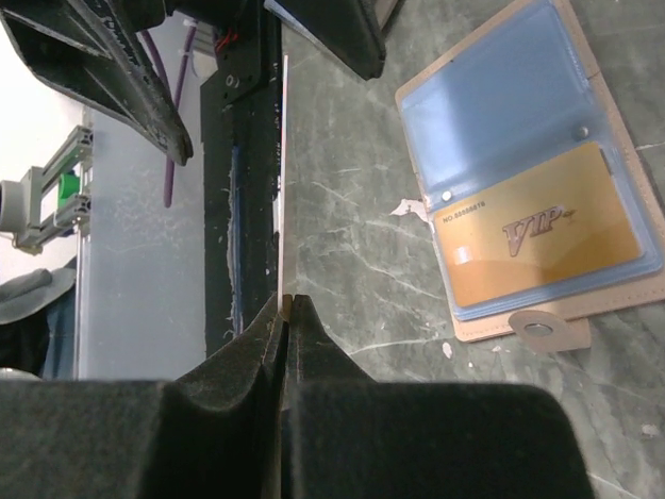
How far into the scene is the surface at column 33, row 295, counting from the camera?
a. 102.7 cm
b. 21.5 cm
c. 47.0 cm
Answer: a. 102.7 cm
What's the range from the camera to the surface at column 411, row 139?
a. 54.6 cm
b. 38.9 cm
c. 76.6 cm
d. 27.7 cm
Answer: d. 27.7 cm
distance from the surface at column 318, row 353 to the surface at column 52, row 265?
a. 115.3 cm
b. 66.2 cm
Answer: a. 115.3 cm
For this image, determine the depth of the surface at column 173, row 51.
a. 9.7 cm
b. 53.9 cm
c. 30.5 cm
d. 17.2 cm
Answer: b. 53.9 cm
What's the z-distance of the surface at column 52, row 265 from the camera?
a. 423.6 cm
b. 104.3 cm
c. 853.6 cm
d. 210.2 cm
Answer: b. 104.3 cm
